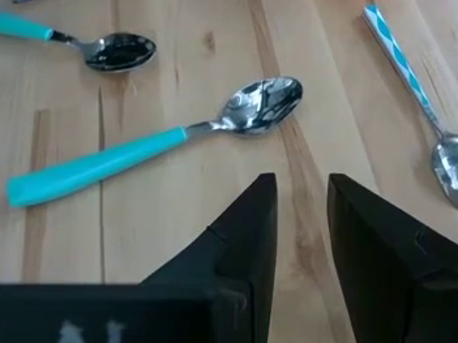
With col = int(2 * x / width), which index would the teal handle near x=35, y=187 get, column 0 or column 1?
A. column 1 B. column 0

B

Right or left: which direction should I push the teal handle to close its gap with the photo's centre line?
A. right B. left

A

